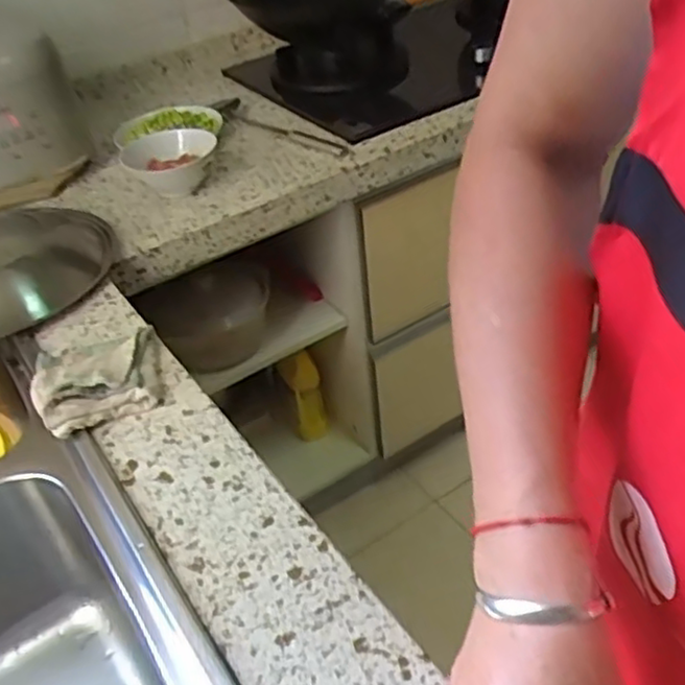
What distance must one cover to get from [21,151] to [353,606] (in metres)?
0.759

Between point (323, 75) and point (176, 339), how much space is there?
510 mm

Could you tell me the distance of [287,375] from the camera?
1.327 meters

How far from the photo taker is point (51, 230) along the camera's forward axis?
893 millimetres

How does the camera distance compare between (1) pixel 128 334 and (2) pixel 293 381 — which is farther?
(2) pixel 293 381

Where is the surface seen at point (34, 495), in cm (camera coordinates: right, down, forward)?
(-27.5, 13.7, 64.6)

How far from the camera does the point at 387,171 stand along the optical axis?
1.065m

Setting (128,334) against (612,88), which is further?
(128,334)

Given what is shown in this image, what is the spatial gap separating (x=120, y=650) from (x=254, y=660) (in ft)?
0.932

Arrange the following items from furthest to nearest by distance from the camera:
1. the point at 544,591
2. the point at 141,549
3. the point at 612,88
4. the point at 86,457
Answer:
the point at 86,457, the point at 141,549, the point at 612,88, the point at 544,591

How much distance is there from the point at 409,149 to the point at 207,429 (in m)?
0.600

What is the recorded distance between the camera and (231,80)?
127.5cm

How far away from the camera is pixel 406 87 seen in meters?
1.356

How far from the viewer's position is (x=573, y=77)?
0.312 metres

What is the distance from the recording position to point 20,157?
0.956 metres

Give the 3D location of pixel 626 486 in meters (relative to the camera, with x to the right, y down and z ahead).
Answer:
(0.128, 0.065, 0.325)

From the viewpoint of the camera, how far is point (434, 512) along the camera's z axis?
1499 mm

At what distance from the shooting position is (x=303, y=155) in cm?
104.7

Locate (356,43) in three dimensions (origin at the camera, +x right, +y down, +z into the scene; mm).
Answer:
(23, -489, 1182)

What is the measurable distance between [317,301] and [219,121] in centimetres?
35.1

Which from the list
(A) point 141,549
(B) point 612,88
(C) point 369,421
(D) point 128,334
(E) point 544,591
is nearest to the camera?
(E) point 544,591

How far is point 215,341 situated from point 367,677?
730 millimetres

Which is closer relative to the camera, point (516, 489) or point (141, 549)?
point (516, 489)
